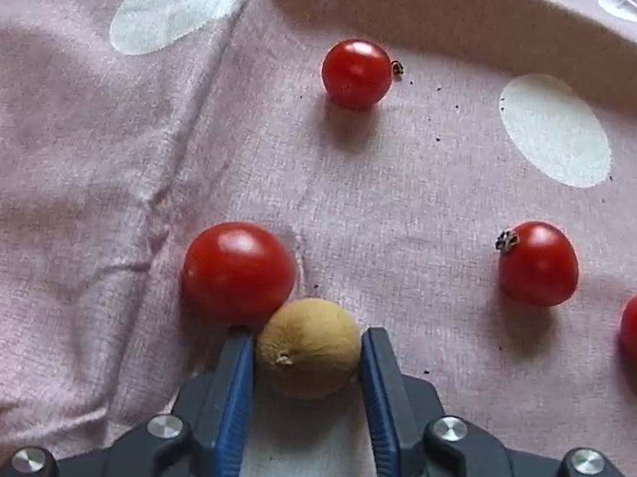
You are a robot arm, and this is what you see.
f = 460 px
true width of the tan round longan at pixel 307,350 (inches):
1.0
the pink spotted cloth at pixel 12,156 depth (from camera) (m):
0.137
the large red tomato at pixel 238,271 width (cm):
2.8
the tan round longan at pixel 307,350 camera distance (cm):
10.7
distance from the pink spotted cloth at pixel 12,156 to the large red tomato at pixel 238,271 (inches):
3.9
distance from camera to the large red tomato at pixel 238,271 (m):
0.111
